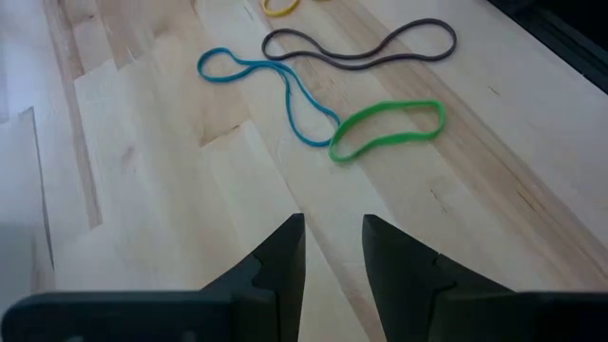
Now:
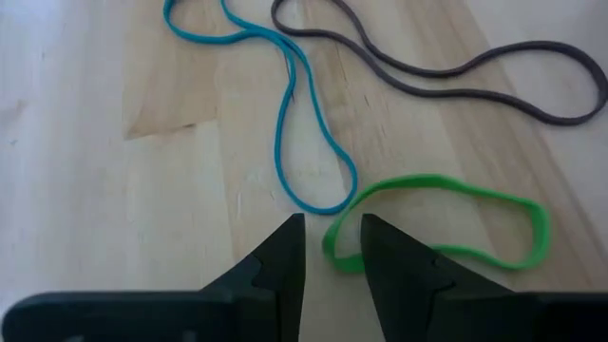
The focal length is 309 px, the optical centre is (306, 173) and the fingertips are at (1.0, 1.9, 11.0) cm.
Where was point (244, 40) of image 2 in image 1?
[251, 71]
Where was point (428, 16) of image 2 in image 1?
[352, 26]
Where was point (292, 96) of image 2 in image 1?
[289, 92]
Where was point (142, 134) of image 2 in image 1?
[209, 140]
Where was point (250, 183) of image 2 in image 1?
[282, 144]
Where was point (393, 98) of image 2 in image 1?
[346, 75]
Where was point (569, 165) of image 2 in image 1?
[447, 78]
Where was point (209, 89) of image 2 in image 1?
[240, 104]
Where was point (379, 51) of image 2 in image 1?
[331, 53]
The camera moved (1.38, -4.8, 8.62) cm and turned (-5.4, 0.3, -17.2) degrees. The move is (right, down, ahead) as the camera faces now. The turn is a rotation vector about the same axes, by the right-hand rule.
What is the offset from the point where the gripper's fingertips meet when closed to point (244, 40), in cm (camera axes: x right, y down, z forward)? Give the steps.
Match in image 1: (251, 71)
Lens distortion: small
Without the rotation = (251, 71) rotated by (5.4, -0.3, 17.2) degrees = (286, 25)
Parallax in x = 286 - 244 = 42 px
Pixels from centre = 286 - 306 = -20 px
Depth = (focal length × move right - pixels from centre × move ahead) / parallax = (309 × 1.38 - (-20) × 8.62) / 42 = (426.42 - (-172.4)) / 42 = 598.82 / 42 = 14.3 cm
Right of the camera = (x - centre x) × depth / focal length = (244 - 306) × 14.3 / 309 = -2.9 cm
Down from the camera = (y - centre y) × depth / focal length = (40 - 173) × 14.3 / 309 = -6.2 cm
From the fingertips = (right, down, depth) - fingertips = (-2.9, -6.2, 14.3) - (1.0, 1.9, 11.0) = (-3.9, -8.1, 3.3) cm
If I closed now, would that point be between the fingertips? no
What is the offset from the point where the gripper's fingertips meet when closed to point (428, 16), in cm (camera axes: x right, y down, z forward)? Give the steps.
Match in image 1: (352, 26)
Lens distortion: small
Without the rotation = (352, 26) rotated by (5.4, -0.3, 17.2) degrees = (400, 11)
Parallax in x = 400 - 428 = -28 px
Pixels from centre = 400 - 306 = 94 px
Depth = (focal length × move right - pixels from centre × move ahead) / parallax = (309 × 1.38 - 94 × 8.62) / (-28) = (426.42 - 810.28) / (-28) = -383.86 / (-28) = 13.7 cm
Right of the camera = (x - centre x) × depth / focal length = (428 - 306) × 13.7 / 309 = 5.4 cm
Down from the camera = (y - centre y) × depth / focal length = (16 - 173) × 13.7 / 309 = -7.0 cm
From the fingertips = (right, down, depth) - fingertips = (5.4, -7.0, 13.7) - (1.0, 1.9, 11.0) = (4.4, -8.9, 2.7) cm
If I closed now, would that point be between the fingertips? no
